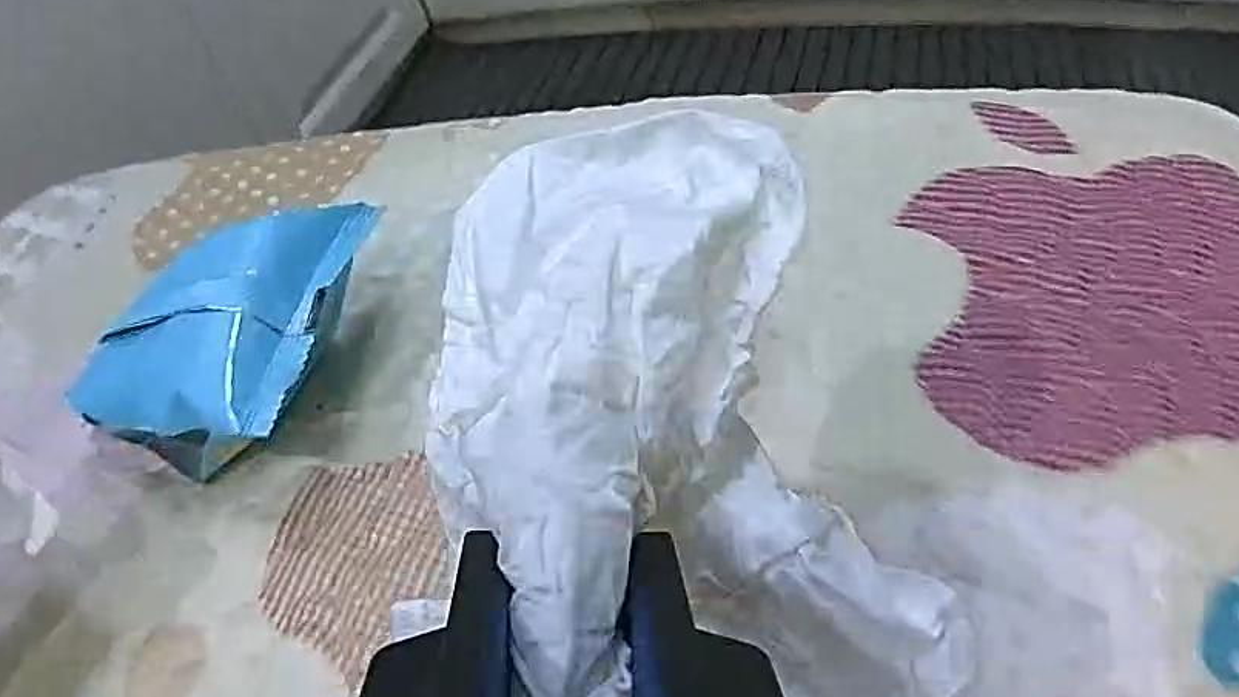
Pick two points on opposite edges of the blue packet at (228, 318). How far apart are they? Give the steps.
Real size ≈ 8.1 cm
Endpoints: (148, 446), (297, 210)
Size in the image = √((297 - 148)² + (446 - 210)²) = 279 px
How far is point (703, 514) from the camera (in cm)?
13.2
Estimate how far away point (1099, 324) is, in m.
0.22
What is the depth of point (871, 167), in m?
0.28
